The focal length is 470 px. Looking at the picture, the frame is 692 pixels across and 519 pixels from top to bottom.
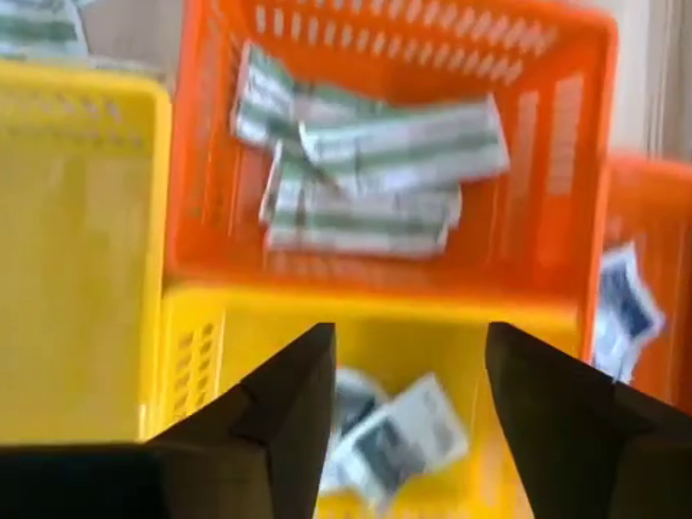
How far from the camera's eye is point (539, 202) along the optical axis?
196 mm

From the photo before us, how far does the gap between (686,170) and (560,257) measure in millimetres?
59

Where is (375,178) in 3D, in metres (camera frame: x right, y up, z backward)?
(0.013, 0.035, -0.204)

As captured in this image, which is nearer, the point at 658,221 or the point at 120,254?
the point at 120,254

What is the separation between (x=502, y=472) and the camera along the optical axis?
20.6cm

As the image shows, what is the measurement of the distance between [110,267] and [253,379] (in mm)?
142

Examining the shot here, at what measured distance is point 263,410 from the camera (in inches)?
2.62

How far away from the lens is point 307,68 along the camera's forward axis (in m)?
0.20

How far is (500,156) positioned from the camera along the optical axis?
0.20 meters

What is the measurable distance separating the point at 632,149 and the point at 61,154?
26.3 centimetres

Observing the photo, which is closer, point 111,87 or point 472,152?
point 111,87

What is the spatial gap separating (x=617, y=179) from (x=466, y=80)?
0.08 m

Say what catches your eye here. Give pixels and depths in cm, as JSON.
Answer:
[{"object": "orange basket", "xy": [560, 173], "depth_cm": 18.5}, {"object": "small yellow basket", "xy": [208, 366], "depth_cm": 19.5}]

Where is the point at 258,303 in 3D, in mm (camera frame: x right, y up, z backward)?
(-28, -14, -152)

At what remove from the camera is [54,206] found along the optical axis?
0.19m

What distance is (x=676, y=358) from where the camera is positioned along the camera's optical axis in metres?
0.23

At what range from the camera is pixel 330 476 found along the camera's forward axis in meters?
0.21

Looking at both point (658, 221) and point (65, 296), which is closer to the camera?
point (65, 296)
